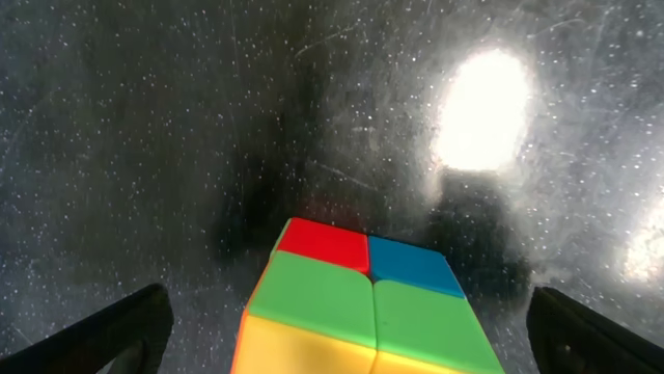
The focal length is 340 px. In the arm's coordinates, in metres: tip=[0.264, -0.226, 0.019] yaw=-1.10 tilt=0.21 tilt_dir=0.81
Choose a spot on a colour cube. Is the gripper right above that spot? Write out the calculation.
Colour cube: at (358, 310)
Going straight down, the gripper lands at: (335, 265)
Offset right in the picture ~ 0.008 m
Offset up in the picture ~ 0.014 m, after correcting for the viewing angle (in raw pixels, the point is below the landing spot)
Picture right, in the arm's axes = (cos(yaw), sin(yaw)) = (cos(-1.10), sin(-1.10)) = (0.454, -0.891)
Picture up, in the arm's axes = (-sin(yaw), cos(yaw)) = (0.891, 0.454)
Move = offset right * picture right + offset up * picture up = 0.008 * (0.454, -0.891) + 0.014 * (0.891, 0.454) = (0.016, -0.001) m
Goal = tip + move = (0.264, -0.226) + (0.016, -0.001) = (0.280, -0.227) m
Distance to move = sqrt(0.016**2 + (-0.001)**2) = 0.016 m
Lined up (within 0.02 m)? 0.016 < 0.02, so yes
